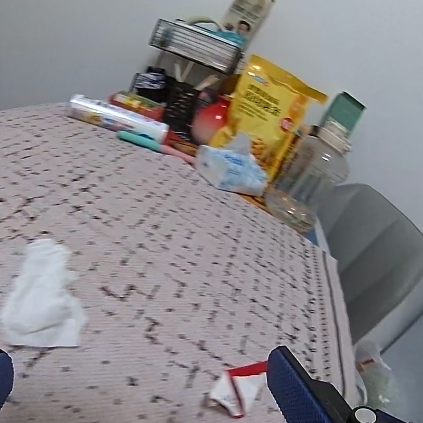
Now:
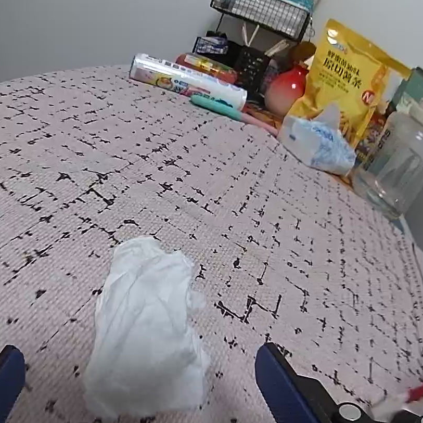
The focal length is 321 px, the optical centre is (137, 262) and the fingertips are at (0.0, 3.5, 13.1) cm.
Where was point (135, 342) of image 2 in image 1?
[29, 299]
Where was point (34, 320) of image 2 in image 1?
out of view
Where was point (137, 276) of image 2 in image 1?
[33, 259]
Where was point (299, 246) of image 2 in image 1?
[186, 251]
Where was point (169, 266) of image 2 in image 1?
[53, 252]
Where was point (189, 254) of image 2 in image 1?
[85, 253]
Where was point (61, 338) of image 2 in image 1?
out of view
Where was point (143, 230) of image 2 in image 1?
[54, 238]
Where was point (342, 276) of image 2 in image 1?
[226, 274]
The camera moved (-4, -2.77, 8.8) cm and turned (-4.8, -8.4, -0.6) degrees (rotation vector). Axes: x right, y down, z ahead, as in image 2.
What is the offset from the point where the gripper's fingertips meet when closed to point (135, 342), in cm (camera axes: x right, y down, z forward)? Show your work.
Match in image 1: (29, 299)
Lens distortion: small
Without the rotation = (29, 299) rotated by (4.8, 8.4, 0.6) degrees = (80, 270)
Disparity in y = 270 − 342 = -72 px
Pixels from centre = 270 − 262 = 8 px
Depth = (focal length × move down − pixels from centre × move ahead) ÷ disparity = (321 × (-2.77) − 8 × 8.8) ÷ (-72) = (-889.17 − 70.4) ÷ (-72) = -959.57 ÷ (-72) = 13.3 cm
Right of the camera = (x − centre x) × depth ÷ focal length = (135 − 137) × 13.3 ÷ 321 = -0.1 cm
Down from the camera = (y − centre y) × depth ÷ focal length = (342 − 262) × 13.3 ÷ 321 = 3.3 cm
Offset = (right, down, depth) − fingertips = (-0.1, 3.3, 13.3) − (0.0, 3.5, 13.1) = (-0.1, -0.2, 0.2) cm
Between the fingers? yes
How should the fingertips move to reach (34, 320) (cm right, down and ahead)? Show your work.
Match in image 1: out of view, so can't triangulate
Depth by eye ≈ 15.5 cm
Right of the camera ≈ -5.2 cm
Down from the camera ≈ 3.0 cm
Offset = (right, down, depth) − fingertips = (-5.2, 3.0, 15.5) − (0.0, 3.5, 13.1) = (-5.2, -0.5, 2.4) cm
Between the fingers? no
